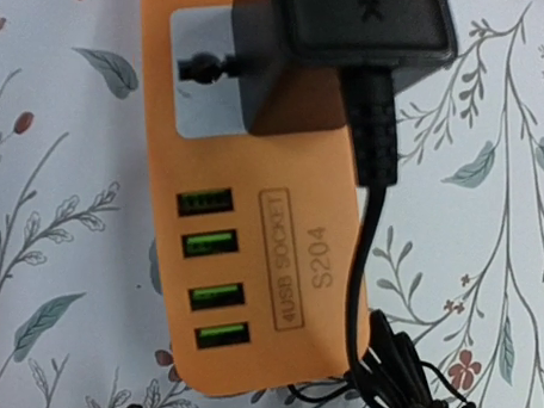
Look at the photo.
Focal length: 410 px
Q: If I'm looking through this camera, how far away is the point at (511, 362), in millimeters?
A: ~137 millimeters
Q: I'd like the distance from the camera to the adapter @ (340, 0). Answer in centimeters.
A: ~4.7 centimeters
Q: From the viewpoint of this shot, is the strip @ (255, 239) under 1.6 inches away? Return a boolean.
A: False
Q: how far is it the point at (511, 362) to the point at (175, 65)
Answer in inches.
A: ~6.3 inches
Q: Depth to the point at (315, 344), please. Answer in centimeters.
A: ~9.2 centimeters
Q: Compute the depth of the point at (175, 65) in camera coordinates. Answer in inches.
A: ~3.6 inches
